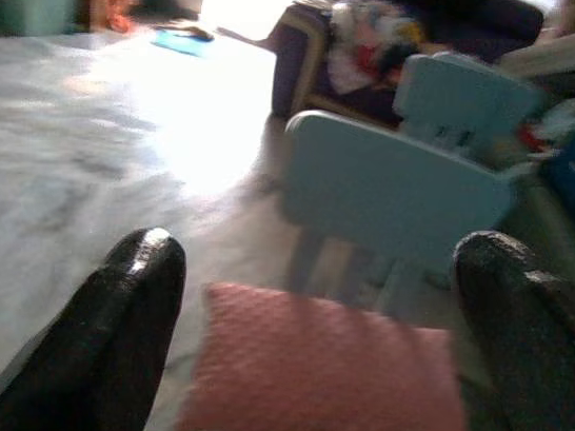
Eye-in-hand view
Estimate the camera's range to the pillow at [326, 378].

Approx. 25.0 inches.

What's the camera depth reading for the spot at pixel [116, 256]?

Approx. 3.5 inches.

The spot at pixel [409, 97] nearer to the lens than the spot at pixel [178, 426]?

No.

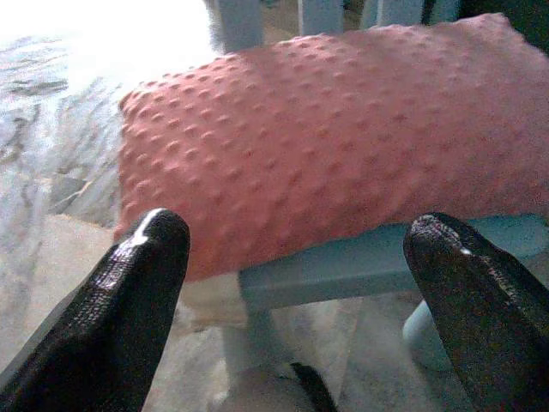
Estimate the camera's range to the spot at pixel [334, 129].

Approx. 10.7 inches.

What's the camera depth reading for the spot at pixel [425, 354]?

Approx. 19.7 inches.

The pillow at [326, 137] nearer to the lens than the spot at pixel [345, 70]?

Yes.

